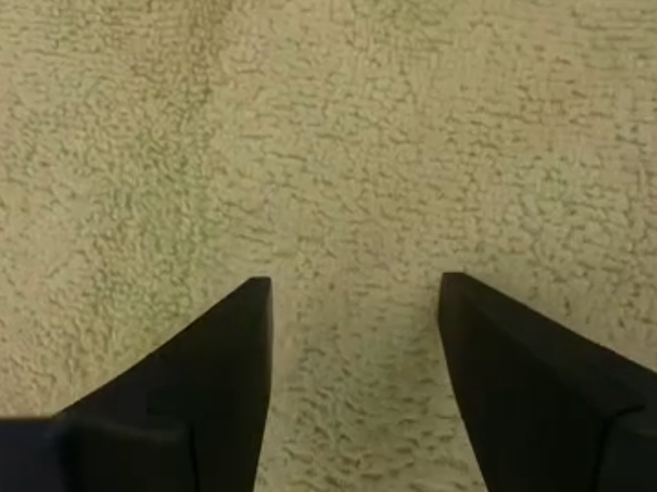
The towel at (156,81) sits 0.070 meters from the gripper's fingertips.
